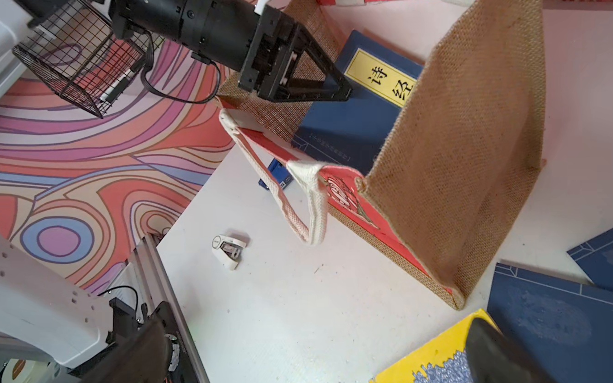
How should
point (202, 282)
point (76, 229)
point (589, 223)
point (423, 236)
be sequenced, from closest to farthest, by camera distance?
point (423, 236)
point (589, 223)
point (202, 282)
point (76, 229)

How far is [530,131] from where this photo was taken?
0.292 metres

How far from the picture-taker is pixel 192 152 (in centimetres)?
74.3

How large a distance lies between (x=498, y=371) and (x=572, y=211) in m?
0.326

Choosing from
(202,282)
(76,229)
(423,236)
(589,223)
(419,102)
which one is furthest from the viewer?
(76,229)

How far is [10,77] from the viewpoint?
1.616 feet

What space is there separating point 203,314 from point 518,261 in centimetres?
46.9

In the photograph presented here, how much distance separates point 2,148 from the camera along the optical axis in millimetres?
554

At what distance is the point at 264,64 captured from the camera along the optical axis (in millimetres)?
268

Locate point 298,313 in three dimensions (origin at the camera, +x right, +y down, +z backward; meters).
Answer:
(-0.011, 0.155, -0.446)

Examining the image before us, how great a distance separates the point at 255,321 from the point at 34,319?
0.259 metres

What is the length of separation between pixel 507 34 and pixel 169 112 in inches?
25.65

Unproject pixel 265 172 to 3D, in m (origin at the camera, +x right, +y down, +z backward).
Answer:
(-0.042, -0.020, -0.320)

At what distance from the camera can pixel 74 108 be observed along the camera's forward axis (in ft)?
1.924

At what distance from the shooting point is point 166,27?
25.5 centimetres

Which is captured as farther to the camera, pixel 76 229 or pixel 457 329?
pixel 76 229

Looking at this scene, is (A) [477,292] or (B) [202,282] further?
(B) [202,282]

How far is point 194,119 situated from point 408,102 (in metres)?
0.637

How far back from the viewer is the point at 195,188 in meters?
0.785

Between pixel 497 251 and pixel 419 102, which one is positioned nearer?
pixel 419 102

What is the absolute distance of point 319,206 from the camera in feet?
0.794

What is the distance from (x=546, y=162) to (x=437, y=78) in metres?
0.254

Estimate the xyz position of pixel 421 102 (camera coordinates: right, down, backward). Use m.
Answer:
(0.072, -0.052, -0.185)
